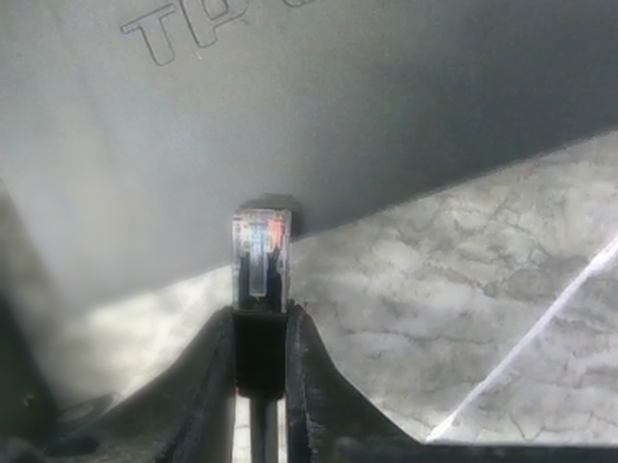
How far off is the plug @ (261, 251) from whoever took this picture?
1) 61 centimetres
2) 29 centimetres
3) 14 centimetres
3
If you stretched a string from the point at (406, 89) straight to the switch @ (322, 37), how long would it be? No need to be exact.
2 centimetres
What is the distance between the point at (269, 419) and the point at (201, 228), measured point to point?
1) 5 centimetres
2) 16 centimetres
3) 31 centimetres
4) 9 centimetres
1
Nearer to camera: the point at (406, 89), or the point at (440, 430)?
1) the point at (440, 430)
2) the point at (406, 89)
2
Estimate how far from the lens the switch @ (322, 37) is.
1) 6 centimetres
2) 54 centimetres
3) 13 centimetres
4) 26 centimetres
3
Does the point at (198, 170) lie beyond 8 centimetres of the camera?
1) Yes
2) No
1
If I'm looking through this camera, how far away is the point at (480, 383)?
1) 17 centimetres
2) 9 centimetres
1
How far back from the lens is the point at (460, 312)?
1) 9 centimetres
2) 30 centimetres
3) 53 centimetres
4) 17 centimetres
4
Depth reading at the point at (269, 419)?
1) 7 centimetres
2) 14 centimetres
2
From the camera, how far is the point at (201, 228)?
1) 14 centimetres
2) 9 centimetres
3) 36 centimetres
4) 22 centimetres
1
